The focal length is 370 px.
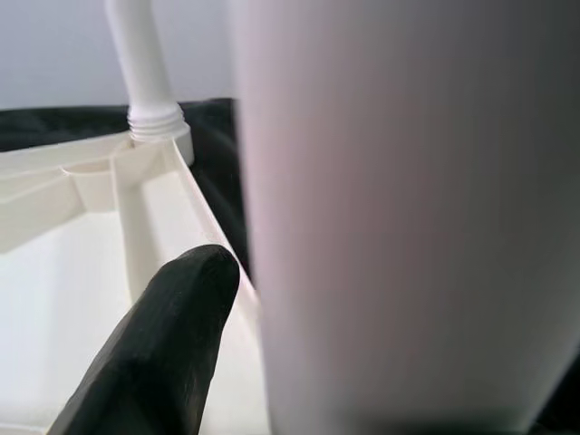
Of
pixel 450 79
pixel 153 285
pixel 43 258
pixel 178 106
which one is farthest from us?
pixel 178 106

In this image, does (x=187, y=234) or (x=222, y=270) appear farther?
(x=187, y=234)

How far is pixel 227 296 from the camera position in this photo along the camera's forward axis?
3.51 inches

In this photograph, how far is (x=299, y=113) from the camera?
0.078m

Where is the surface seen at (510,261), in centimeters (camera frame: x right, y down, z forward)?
(3.2, 0.7, 5.3)

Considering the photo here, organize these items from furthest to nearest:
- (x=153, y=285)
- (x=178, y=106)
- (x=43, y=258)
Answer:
1. (x=178, y=106)
2. (x=43, y=258)
3. (x=153, y=285)

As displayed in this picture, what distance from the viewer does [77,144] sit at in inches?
11.05

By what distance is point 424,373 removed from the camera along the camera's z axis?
0.063m

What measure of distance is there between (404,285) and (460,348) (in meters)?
0.016

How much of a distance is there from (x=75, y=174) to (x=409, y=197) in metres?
0.275

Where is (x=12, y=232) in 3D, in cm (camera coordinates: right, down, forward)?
(-17.4, 1.2, 22.6)

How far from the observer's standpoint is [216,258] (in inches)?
3.41

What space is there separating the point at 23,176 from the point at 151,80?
0.374ft

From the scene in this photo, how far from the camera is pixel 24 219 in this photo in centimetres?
23.3

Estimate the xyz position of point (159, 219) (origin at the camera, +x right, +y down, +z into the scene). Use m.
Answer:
(-0.089, 0.005, 0.243)

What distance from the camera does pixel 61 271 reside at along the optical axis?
201 mm

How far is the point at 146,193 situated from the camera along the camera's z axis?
0.269 metres

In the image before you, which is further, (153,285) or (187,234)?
(187,234)

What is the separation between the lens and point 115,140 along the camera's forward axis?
282 mm

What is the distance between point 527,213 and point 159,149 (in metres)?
0.276

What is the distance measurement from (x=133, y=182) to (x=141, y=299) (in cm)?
22.7

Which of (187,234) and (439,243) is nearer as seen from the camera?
(439,243)
